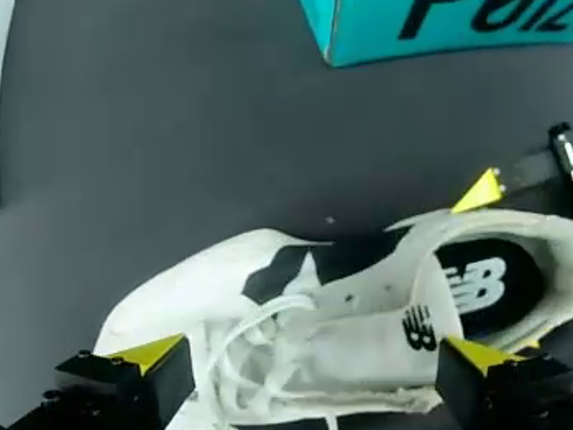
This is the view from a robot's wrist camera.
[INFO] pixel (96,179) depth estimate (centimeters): 24.3
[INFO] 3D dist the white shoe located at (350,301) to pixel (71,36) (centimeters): 34.4
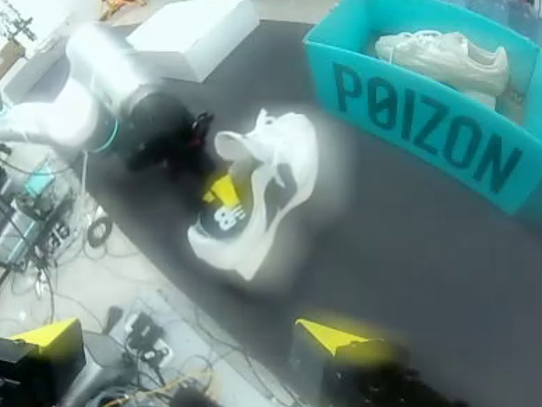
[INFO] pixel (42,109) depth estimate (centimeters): 34.7
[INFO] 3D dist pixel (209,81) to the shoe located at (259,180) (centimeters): 42.6
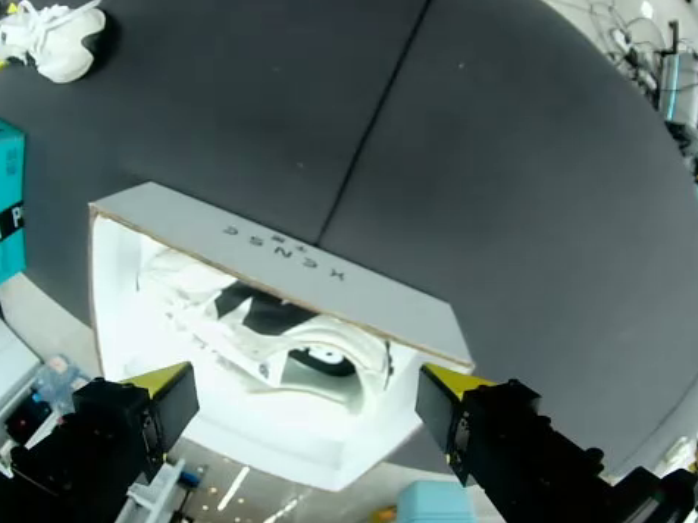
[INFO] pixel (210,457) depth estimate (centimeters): 183.4
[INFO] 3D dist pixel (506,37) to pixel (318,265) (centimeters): 30.4
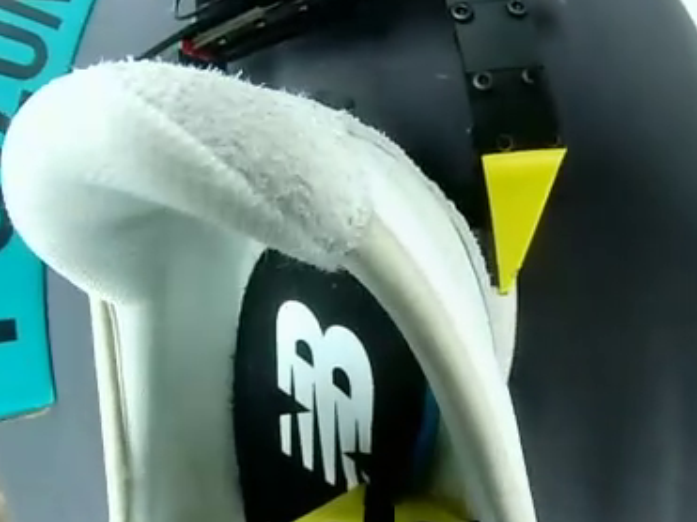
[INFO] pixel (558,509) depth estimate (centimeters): 10.3
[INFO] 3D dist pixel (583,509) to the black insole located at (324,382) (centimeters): 10.2
